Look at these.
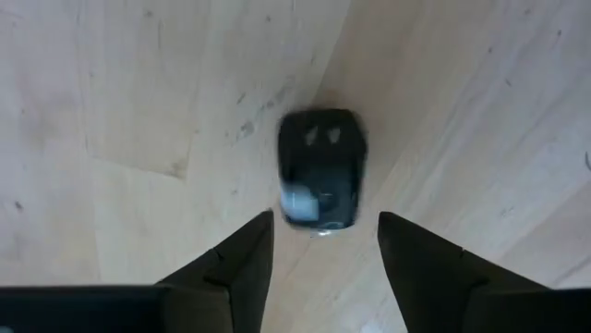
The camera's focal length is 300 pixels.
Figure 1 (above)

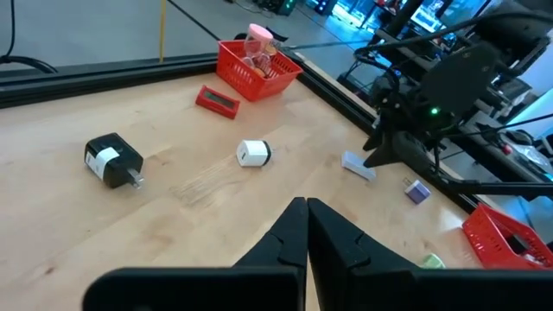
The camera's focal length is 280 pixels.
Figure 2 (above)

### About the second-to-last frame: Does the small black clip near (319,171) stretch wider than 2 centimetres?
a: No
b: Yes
b

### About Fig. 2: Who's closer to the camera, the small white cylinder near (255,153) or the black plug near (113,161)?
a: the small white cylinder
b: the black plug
b

